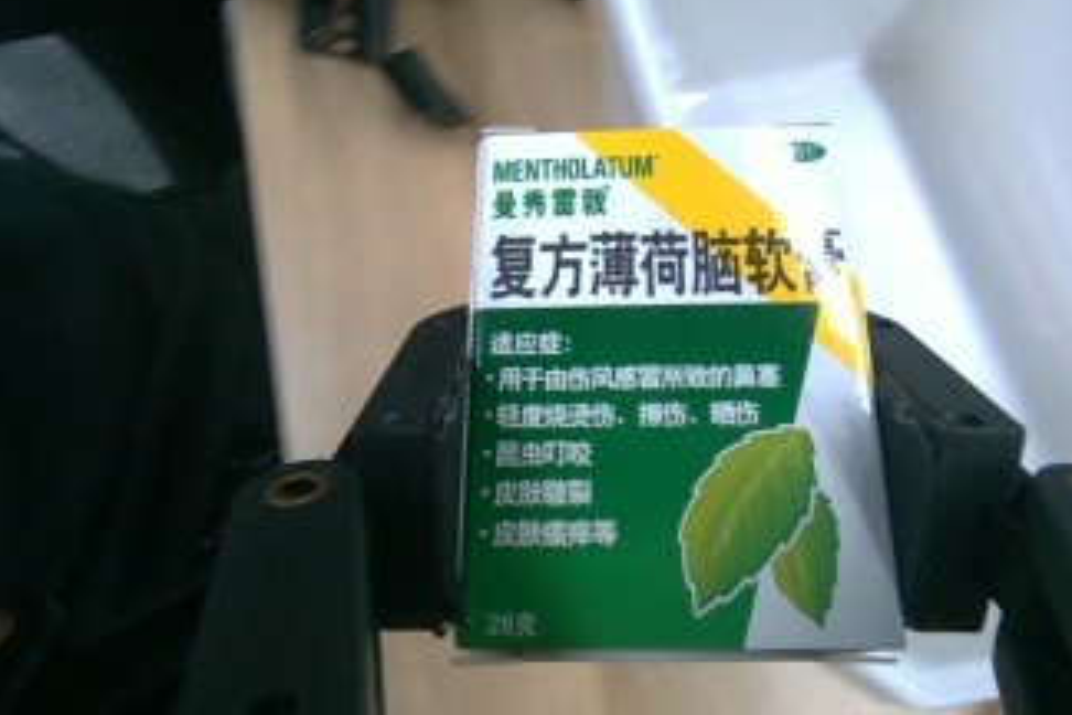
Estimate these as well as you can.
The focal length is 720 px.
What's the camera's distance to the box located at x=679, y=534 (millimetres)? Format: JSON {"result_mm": 82}
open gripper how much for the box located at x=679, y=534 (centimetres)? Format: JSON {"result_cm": 4.8}
